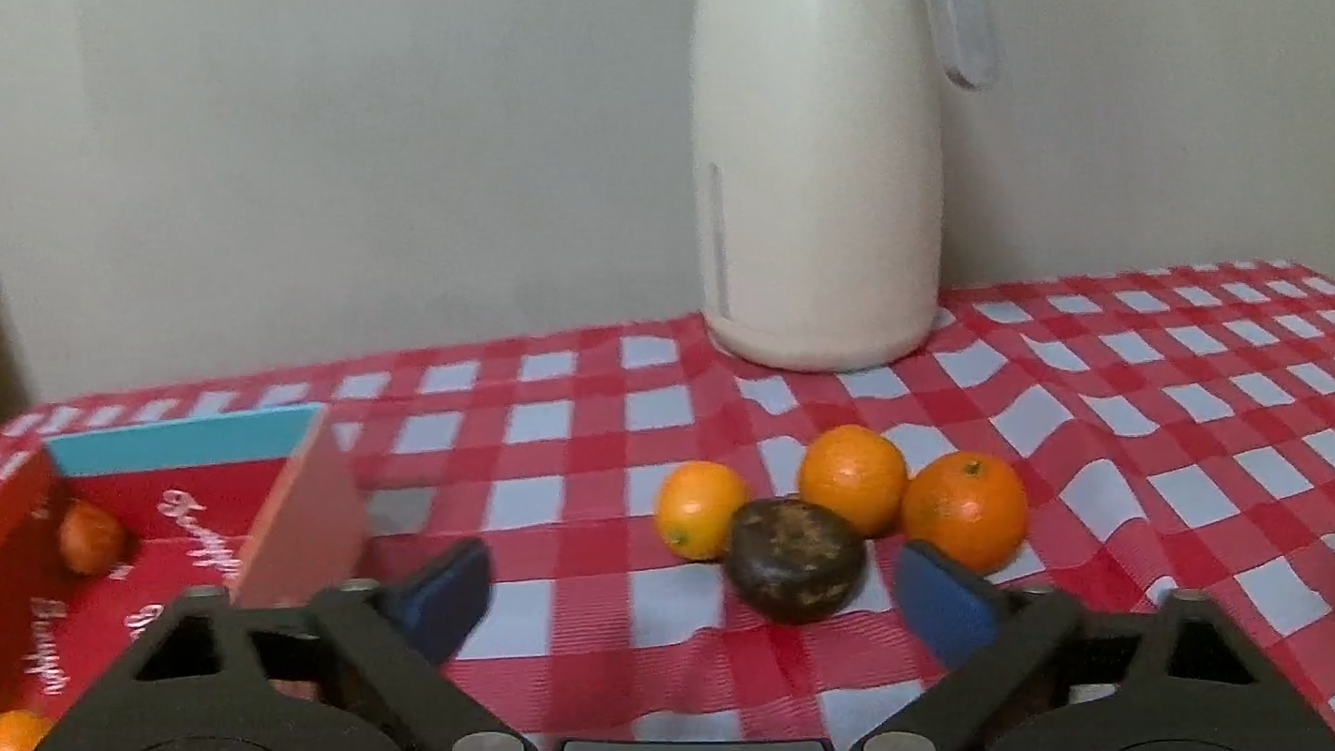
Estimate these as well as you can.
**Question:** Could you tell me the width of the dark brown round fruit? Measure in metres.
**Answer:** Close to 0.04 meters.

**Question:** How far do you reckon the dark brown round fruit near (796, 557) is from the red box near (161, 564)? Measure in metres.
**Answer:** Roughly 0.26 meters.

